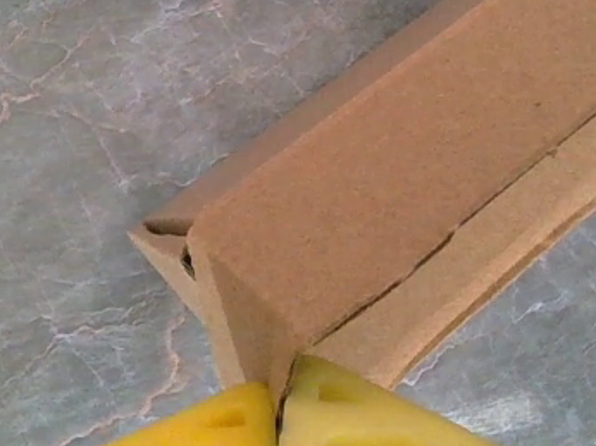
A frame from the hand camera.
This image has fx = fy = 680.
What distance separates pixel (37, 388) from the camera? (in centimeters) Round it. Say it as you would aloud.
Answer:
twenty-five centimetres
How far back from the lens is pixel (154, 398)? (in centimeters) Round it. Say it as you would aloud.
Answer:
twenty-six centimetres
Please report the distance between the lens and pixel (576, 365). (in centimeters) Round it. Say it as you would aloud.
Answer:
thirty centimetres
